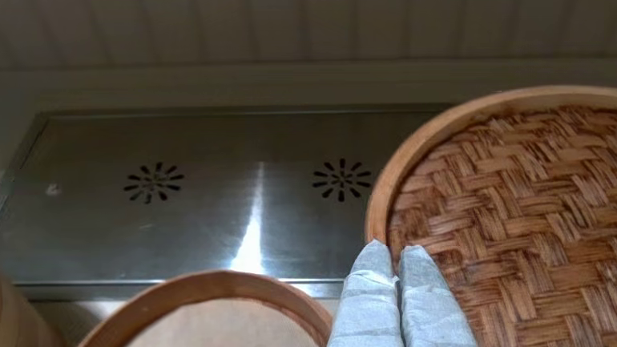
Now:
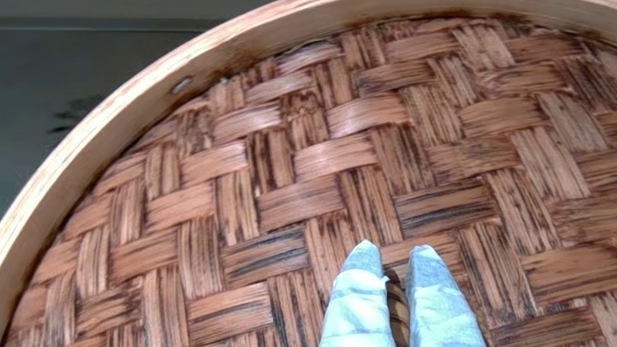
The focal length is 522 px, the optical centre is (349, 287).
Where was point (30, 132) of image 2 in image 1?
[116, 187]
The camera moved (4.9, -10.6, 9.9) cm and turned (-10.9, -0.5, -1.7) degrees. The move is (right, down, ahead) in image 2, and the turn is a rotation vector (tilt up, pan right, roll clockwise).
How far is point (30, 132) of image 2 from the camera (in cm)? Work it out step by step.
Match in image 1: (116, 187)
Lens distortion: small
Without the rotation = (116, 187) rotated by (10.9, 0.5, 1.7) degrees = (113, 72)
Disparity in x = 113 - 30 = 83 px
Pixels from centre = 113 - 349 = -236 px
Depth = (focal length * move right - pixels from centre * move ahead) / disparity = (522 * 4.9 - (-236) * 9.9) / 83 = (2557.8 - (-2336.4)) / 83 = 4894.2 / 83 = 59.0 cm
